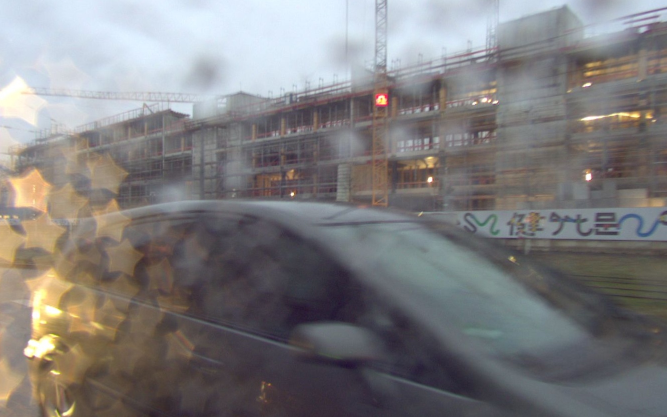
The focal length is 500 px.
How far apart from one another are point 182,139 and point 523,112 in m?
50.6

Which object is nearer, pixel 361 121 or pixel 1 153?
pixel 1 153

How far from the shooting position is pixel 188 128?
72758mm

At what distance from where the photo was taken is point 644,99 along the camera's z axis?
130ft

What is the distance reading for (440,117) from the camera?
49767mm

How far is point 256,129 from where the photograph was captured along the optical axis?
66426mm

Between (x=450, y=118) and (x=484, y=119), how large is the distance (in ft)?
11.9

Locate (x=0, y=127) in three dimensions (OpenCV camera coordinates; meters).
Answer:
(-20.02, -4.77, 28.80)

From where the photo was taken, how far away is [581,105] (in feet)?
149

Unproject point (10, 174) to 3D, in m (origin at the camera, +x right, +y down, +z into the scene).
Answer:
(-16.58, -1.71, 24.53)

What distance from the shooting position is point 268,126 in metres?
71.8

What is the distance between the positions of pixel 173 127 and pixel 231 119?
15956mm

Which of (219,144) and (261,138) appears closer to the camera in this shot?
(261,138)

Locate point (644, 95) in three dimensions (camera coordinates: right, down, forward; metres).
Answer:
(23.19, -8.17, 39.44)

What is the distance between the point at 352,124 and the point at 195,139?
2894 centimetres

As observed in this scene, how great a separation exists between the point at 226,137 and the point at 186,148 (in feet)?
33.8

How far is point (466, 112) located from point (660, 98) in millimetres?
15348

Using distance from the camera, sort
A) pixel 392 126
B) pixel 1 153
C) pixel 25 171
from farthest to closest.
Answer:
pixel 392 126 → pixel 1 153 → pixel 25 171

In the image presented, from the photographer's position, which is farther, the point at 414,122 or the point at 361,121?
the point at 361,121

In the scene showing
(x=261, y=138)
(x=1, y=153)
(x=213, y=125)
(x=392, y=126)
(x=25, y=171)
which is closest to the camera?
(x=25, y=171)

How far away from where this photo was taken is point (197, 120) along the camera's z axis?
7098cm

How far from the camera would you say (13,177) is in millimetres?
24723

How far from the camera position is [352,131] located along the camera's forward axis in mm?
56299
